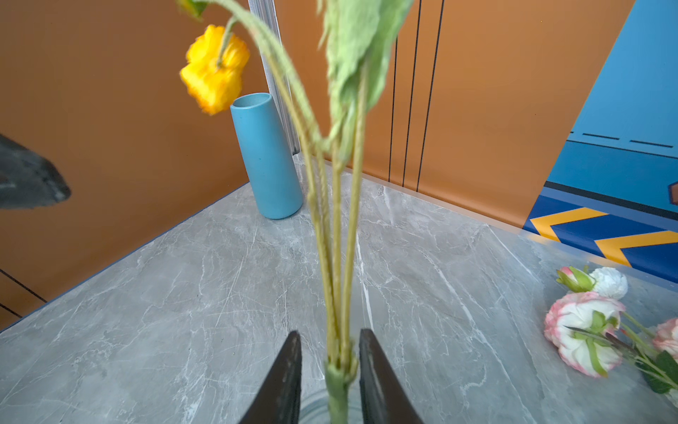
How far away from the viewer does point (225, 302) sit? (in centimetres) 36.7
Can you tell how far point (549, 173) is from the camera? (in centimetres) 37.1
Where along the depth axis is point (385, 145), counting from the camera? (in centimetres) 54.6
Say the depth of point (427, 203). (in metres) 0.486
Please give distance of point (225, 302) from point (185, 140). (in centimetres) 37.1
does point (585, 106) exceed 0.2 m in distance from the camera Yep
